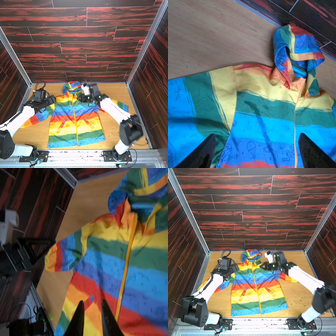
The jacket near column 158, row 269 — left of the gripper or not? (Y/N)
N
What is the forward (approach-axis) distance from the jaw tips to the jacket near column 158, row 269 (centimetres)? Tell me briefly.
Still 11.5 cm.
